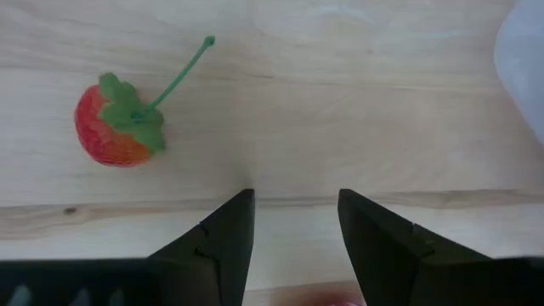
(1) A tray lid slides in from the camera's right side. Which is hidden last: the green stem at pixel column 208, row 42 or the small red strawberry at pixel column 117, row 122?
Solution: the small red strawberry
(2) If the camera had to dodge the small red strawberry at pixel column 117, row 122, which way should it dodge, right or left?
Solution: right
